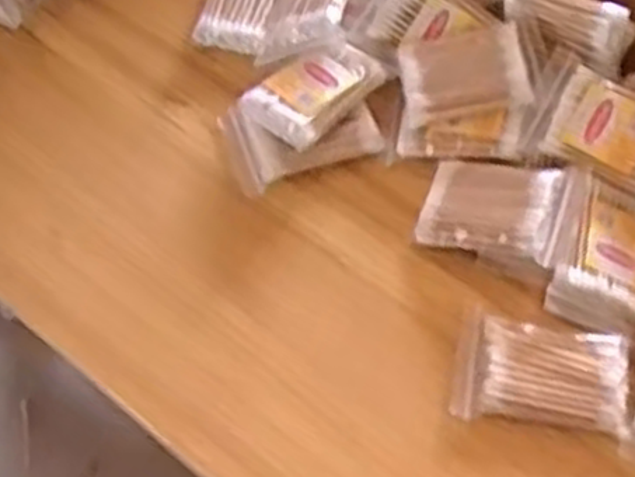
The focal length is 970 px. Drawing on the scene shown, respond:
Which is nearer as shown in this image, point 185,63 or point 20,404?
point 185,63

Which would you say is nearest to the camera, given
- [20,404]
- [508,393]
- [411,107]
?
[508,393]

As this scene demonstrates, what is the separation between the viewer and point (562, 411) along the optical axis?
1.675 feet

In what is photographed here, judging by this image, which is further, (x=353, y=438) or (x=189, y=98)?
(x=189, y=98)

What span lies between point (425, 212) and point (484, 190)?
3.7 centimetres

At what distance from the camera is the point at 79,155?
0.608 m

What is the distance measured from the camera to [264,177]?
0.582 meters

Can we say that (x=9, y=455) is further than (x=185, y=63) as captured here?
Yes

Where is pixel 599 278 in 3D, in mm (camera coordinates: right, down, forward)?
(154, 22, 529)

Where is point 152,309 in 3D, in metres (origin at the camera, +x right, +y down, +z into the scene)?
(-0.094, 0.040, 0.562)

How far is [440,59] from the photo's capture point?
1.915 ft

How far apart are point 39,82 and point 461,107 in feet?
0.903

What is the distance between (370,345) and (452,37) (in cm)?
19.9

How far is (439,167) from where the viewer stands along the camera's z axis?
574mm

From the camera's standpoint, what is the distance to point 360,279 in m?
0.564

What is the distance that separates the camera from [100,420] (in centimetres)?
108.2

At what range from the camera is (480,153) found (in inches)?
22.65

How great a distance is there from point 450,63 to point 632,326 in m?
0.187

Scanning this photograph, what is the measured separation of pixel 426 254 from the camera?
0.563 metres

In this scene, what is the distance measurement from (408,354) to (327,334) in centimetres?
4.8

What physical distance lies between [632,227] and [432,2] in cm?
18.1

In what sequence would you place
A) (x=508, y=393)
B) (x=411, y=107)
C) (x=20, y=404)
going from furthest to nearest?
(x=20, y=404) → (x=411, y=107) → (x=508, y=393)

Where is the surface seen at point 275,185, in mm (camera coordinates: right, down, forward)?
(-25, -32, 585)
